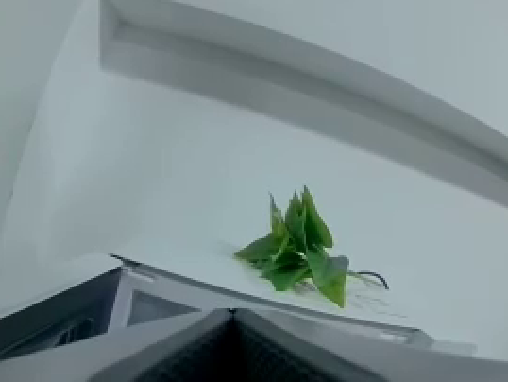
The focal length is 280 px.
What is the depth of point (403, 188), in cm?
75.7
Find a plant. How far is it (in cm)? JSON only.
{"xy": [295, 244], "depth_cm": 34.4}
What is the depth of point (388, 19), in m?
0.603
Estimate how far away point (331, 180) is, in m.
0.740
